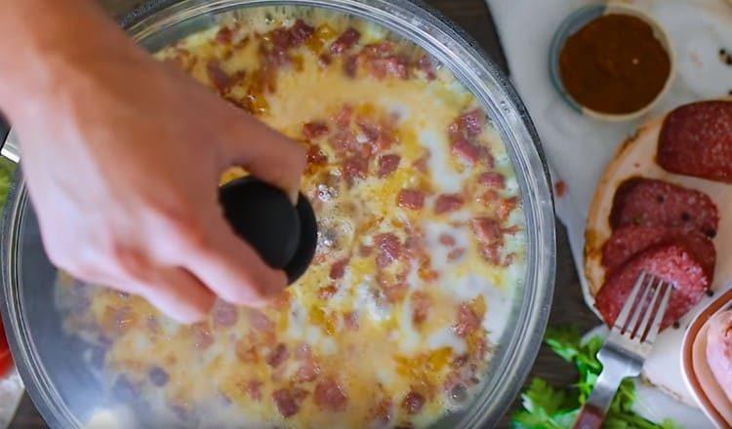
camera-to-small saucer distance: 82.0 centimetres.
camera-to-ground spice powder distance: 81.6 centimetres.
larger camera distance the egg mixture or the black lid knob: The egg mixture.
the spot at pixel [121, 109] compared to the salami slice at pixel [653, 238], nearer: The spot at pixel [121, 109].
